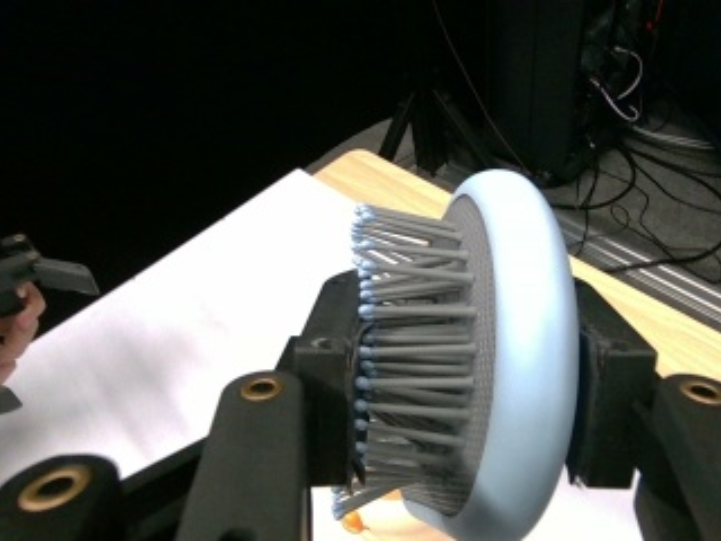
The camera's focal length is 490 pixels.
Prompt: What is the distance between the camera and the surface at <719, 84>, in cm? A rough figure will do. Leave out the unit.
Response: 124

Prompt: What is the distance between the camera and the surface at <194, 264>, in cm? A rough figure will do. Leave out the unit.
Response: 58

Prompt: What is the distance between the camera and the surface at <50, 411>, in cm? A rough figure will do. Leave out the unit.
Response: 49

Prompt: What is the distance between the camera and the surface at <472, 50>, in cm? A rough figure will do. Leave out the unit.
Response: 136

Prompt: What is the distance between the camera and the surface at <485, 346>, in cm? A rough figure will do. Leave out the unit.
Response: 8

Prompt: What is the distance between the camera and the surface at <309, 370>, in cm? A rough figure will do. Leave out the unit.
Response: 7

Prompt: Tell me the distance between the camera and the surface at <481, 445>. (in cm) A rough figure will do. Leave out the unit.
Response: 8

